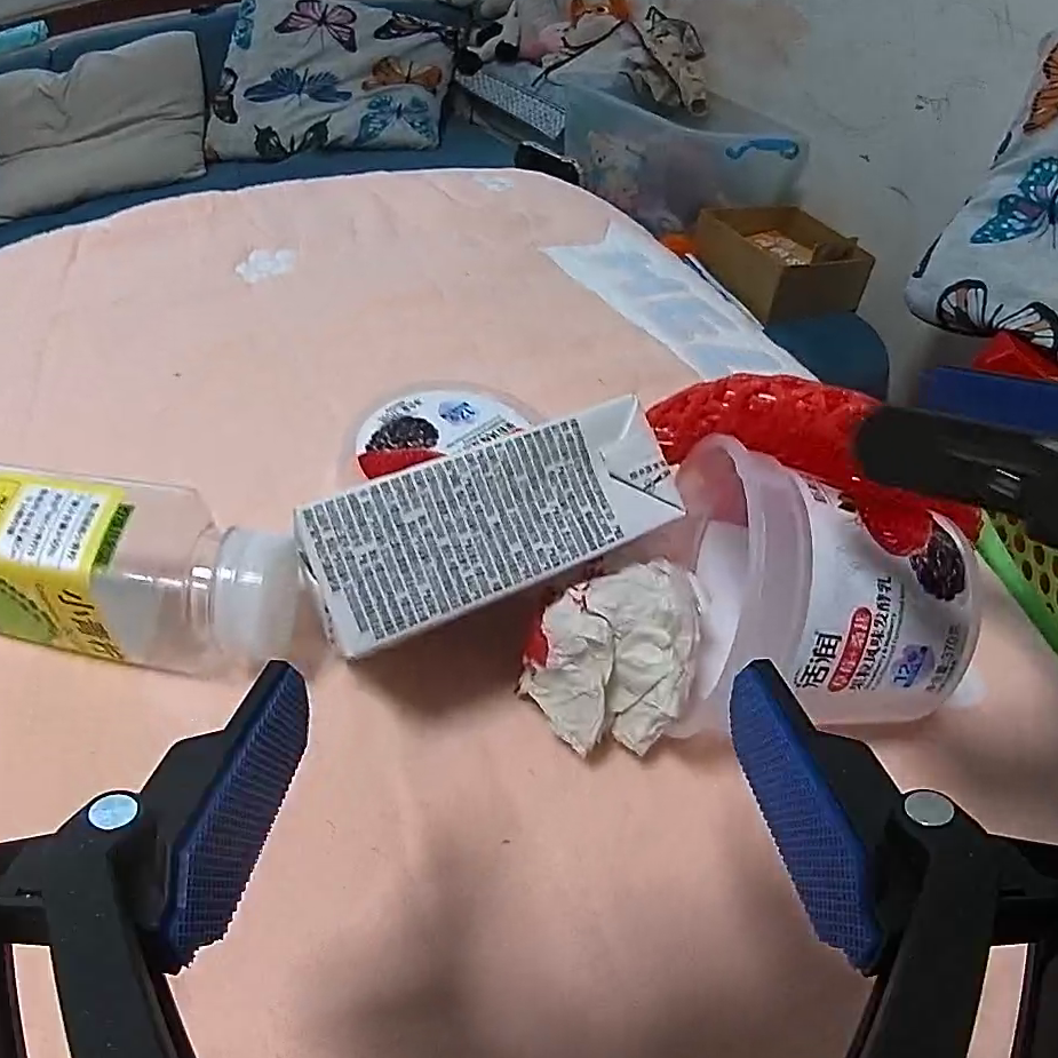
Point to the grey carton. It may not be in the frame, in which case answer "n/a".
[469, 530]
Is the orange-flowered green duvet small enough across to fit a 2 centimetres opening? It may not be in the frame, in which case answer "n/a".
n/a
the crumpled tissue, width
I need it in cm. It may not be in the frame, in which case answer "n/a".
~4.6 centimetres
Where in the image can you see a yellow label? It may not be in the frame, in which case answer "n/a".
[57, 564]
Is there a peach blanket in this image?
Yes
